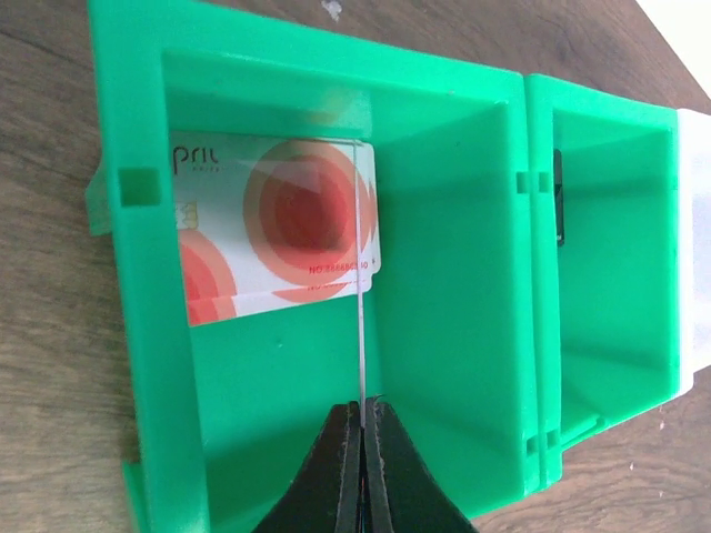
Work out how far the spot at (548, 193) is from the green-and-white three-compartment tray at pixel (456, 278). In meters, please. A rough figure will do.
0.04
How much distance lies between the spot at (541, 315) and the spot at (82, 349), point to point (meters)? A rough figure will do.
0.15
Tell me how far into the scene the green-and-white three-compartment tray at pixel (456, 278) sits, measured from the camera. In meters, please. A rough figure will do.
0.16
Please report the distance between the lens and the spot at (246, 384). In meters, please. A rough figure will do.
0.17
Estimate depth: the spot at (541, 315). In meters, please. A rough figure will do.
0.14
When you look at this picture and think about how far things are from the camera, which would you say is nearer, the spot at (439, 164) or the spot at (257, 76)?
spot at (257, 76)
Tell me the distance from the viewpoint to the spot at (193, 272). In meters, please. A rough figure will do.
0.14
